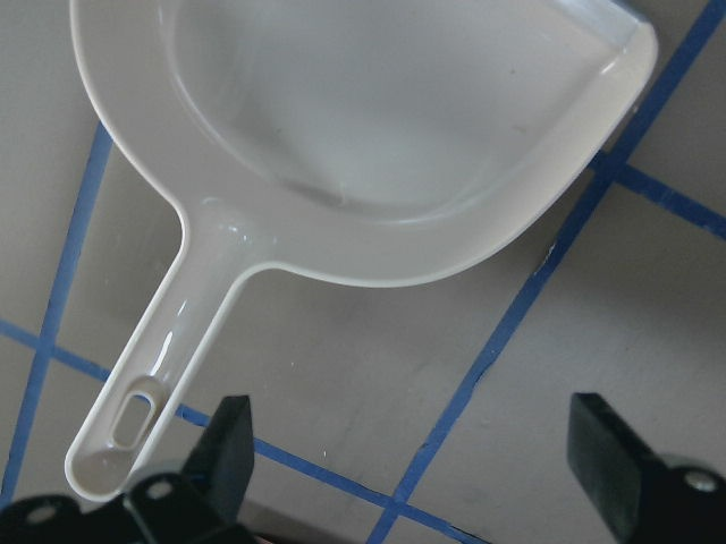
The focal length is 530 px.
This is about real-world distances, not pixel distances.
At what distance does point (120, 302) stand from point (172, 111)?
0.119 meters

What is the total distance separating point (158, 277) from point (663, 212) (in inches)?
10.68

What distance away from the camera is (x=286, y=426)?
0.327 m

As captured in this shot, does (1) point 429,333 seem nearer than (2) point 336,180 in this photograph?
No

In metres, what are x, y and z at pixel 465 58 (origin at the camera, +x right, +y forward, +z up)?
(0.044, 0.248, 0.099)

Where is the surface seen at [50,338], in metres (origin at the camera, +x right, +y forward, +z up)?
(-0.195, 0.320, -0.041)

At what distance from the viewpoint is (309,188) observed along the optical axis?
274mm

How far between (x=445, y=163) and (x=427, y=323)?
0.292 ft

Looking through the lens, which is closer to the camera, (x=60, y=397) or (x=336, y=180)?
(x=336, y=180)

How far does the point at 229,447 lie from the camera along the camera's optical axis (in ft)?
0.399

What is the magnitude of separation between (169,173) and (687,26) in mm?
241

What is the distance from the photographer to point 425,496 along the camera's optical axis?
337 mm

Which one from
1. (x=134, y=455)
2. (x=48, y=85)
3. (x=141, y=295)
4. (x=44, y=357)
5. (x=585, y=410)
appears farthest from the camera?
(x=44, y=357)

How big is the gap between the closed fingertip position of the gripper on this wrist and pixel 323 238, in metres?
0.117

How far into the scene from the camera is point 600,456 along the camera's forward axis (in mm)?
123

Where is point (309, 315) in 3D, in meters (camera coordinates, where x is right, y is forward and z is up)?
(-0.036, 0.301, -0.026)

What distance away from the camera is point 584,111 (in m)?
0.245

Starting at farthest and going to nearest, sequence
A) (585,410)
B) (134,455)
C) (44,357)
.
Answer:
(44,357)
(134,455)
(585,410)

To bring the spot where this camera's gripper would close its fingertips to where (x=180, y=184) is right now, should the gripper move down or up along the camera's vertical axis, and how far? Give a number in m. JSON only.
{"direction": "up", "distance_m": 0.076}

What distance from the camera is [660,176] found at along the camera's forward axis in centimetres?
26.0

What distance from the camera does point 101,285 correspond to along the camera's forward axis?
30.5 cm

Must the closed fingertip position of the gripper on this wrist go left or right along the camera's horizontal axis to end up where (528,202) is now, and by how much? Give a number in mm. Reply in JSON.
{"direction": "right", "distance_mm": 58}

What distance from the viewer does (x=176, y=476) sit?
0.100 metres

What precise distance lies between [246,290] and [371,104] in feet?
0.404

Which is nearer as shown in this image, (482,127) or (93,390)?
(482,127)

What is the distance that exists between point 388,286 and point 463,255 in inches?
1.48

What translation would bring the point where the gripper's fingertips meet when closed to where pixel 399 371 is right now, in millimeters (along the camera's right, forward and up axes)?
(5, 149, -20)
